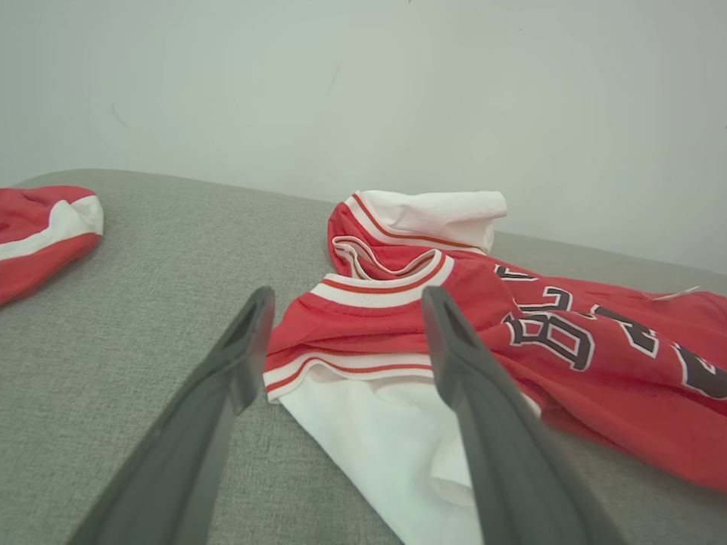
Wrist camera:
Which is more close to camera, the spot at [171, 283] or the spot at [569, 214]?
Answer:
spot at [171, 283]
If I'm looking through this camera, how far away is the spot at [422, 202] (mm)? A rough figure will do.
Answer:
333
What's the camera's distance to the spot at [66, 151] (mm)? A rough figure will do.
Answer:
575
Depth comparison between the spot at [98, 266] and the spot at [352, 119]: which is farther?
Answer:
spot at [352, 119]
